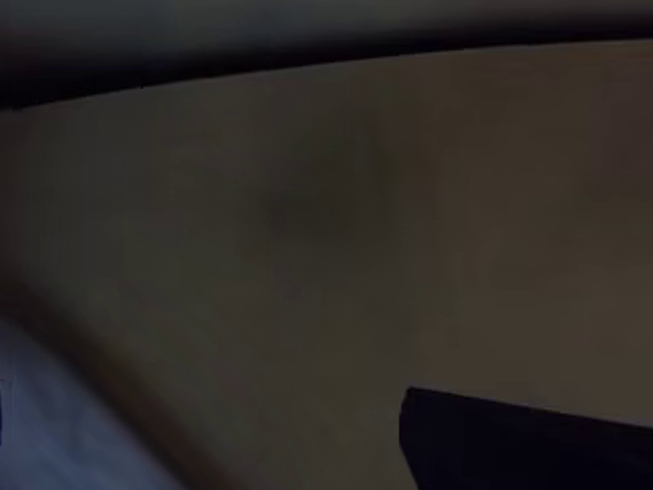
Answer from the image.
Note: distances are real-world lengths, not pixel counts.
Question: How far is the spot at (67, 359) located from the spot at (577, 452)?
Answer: 121 millimeters

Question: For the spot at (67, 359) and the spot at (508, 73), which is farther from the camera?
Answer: the spot at (508, 73)

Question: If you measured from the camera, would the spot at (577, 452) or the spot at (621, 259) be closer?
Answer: the spot at (577, 452)

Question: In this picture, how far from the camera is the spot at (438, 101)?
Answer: 176 millimeters

